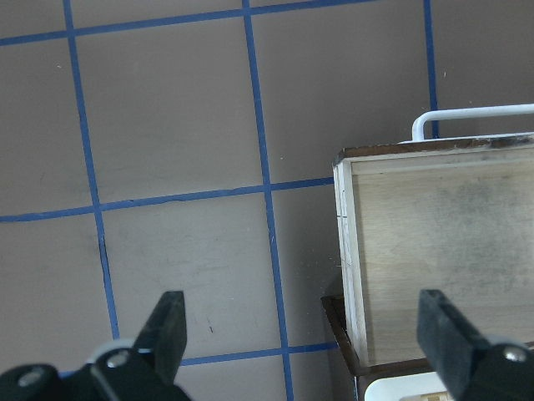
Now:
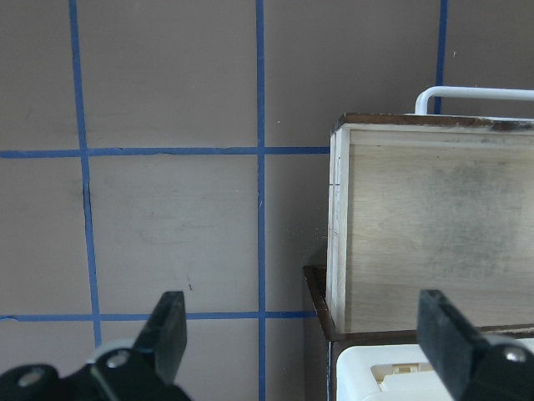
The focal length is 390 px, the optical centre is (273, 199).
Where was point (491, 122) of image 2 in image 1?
[489, 140]
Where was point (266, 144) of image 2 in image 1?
[272, 181]
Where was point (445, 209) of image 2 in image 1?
[455, 228]
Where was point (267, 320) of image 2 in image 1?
[291, 355]
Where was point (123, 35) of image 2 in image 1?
[126, 93]
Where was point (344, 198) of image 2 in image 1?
[352, 229]
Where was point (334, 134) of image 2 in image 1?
[336, 168]
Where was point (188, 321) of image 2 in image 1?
[213, 364]
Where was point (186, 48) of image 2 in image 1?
[186, 98]
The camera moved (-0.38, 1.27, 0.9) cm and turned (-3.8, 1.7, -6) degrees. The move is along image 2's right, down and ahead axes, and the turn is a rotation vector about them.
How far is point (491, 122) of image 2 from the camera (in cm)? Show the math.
Match in image 1: (489, 140)
Lens distortion: small
Without the rotation = (489, 140) rotated by (3.8, -1.7, 6) degrees = (483, 137)
Parallax in y = 137 - 122 = 15 px
Pixels from centre = 137 - 199 = -62 px
Depth = (focal length * move down - pixels from centre * move ahead) / parallax = (390 * 1.27 - (-62) * 0.9) / 15 = (495.3 - (-55.8)) / 15 = 551.1 / 15 = 36.7 cm
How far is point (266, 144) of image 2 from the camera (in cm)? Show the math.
Match in image 1: (272, 181)
Lens distortion: small
Without the rotation = (272, 181) rotated by (3.8, -1.7, 6) degrees = (264, 154)
Parallax in y = 154 - 144 = 10 px
Pixels from centre = 154 - 199 = -45 px
Depth = (focal length * move down - pixels from centre * move ahead) / parallax = (390 * 1.27 - (-45) * 0.9) / 10 = (495.3 - (-40.5)) / 10 = 535.8 / 10 = 53.6 cm
